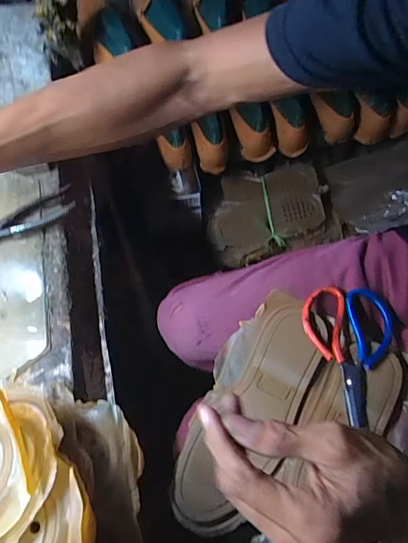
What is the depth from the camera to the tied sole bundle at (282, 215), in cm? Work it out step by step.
Edges: (207, 226), (328, 191)
Physical size across the line of sight ≈ 33.7 cm
Size in pixels = √((328 − 207)² + (226 − 191)²) = 126 px
Focal length ≈ 400 px
Distance from the camera = focal length × physical size / size in pixels = 400 × 33.7 / 126 = 107.0 cm
